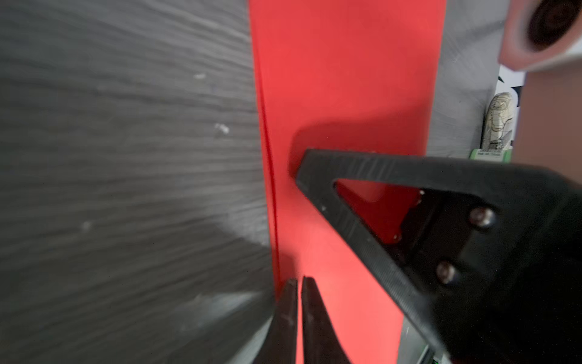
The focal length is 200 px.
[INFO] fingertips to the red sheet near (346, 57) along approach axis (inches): 1.5
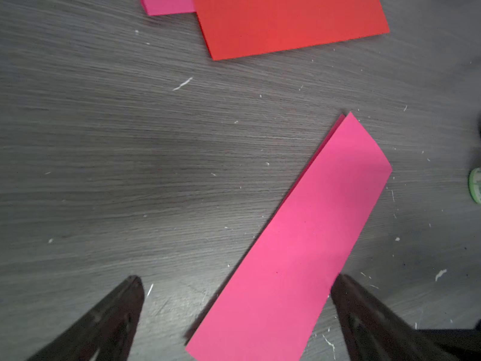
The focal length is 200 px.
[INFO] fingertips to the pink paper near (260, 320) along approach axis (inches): 2.1
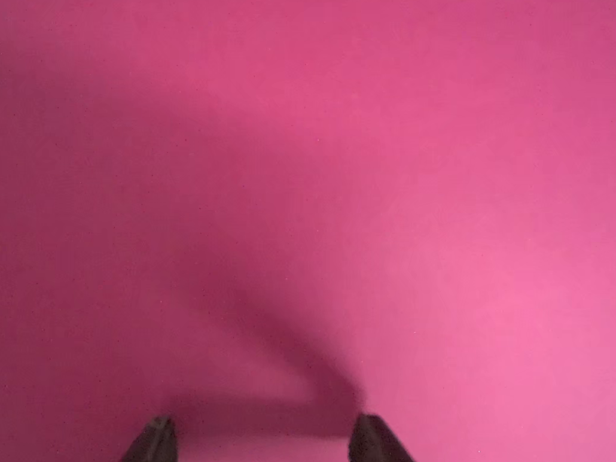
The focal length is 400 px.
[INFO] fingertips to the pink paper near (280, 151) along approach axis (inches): 0.5
